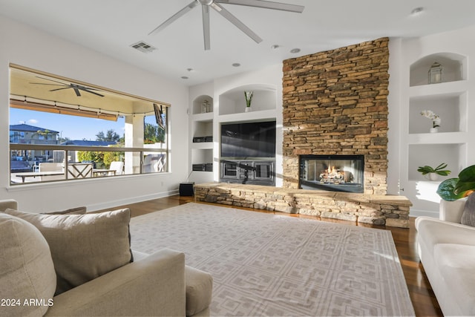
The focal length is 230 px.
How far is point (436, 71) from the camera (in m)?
3.797
